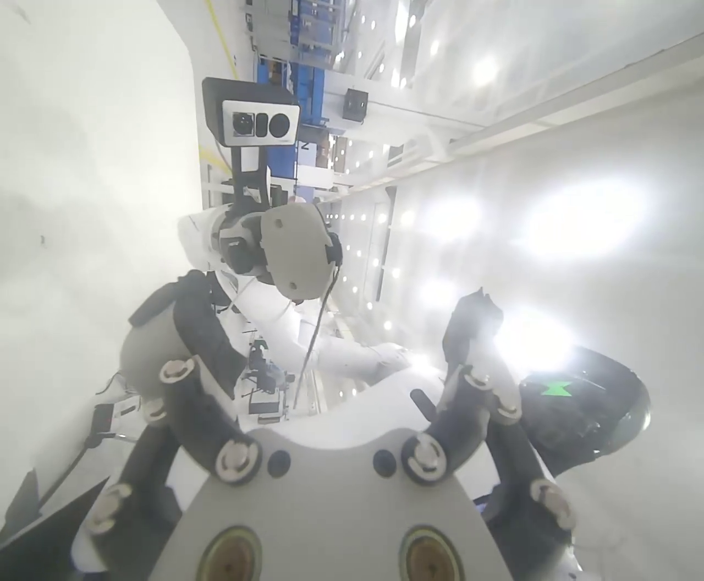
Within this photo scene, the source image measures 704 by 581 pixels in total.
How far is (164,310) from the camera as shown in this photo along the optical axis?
0.089 meters

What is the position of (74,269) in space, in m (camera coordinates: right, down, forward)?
(-0.298, -0.021, 0.277)

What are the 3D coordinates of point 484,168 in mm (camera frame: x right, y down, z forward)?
(1890, -1563, 3182)

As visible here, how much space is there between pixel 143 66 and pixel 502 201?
10.775ft

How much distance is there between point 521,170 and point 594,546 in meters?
3.352

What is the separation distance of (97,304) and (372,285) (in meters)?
5.972

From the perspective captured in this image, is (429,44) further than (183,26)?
Yes

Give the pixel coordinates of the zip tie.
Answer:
(316, 335)

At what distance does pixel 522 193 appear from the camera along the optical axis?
2.552 m

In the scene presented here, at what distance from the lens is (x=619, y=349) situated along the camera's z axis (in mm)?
1777

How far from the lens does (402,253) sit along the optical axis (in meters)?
5.023

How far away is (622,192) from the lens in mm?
1674

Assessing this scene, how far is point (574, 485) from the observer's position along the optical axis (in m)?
2.185

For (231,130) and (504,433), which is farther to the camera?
(231,130)

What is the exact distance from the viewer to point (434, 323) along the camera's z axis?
3.950 metres

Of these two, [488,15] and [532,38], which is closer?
[532,38]

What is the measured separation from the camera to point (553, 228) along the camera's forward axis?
2.121 meters

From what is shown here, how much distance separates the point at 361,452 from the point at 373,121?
4474 millimetres
